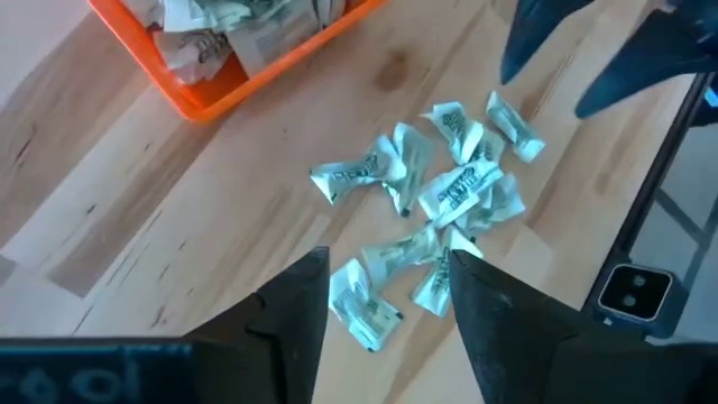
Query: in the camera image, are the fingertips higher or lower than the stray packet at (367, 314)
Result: The fingertips are higher in the camera image.
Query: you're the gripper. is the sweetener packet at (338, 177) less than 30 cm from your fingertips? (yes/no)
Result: Yes.
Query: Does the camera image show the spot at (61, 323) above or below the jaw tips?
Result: In the camera image, the spot at (61, 323) is below the jaw tips.
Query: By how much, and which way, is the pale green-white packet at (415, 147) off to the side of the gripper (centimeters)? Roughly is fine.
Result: Roughly 3 cm to the right.
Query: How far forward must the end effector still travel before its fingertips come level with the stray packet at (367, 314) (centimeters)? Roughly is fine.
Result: Roughly 10 cm.
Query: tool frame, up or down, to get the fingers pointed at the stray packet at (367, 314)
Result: Go down.
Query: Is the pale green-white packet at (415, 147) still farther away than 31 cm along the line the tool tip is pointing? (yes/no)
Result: No.
